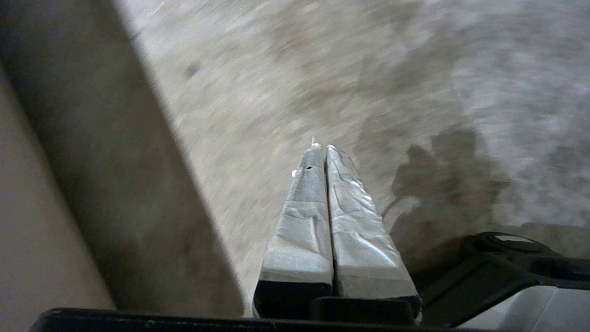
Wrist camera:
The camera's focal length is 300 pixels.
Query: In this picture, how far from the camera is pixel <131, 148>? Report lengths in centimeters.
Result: The z-distance from the camera to pixel <131, 148> is 54.1 cm.
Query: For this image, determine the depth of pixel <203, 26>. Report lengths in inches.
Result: From the viewpoint of this photo, pixel <203, 26> is 20.0 in away.
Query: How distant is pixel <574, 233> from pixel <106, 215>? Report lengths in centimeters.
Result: Going straight from pixel <106, 215> to pixel <574, 233> covers 87.4 cm.
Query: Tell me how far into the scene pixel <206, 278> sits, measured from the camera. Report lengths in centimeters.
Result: Looking through the camera, pixel <206, 278> is about 57.3 cm away.
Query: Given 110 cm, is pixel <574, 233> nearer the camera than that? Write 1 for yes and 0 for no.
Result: 1
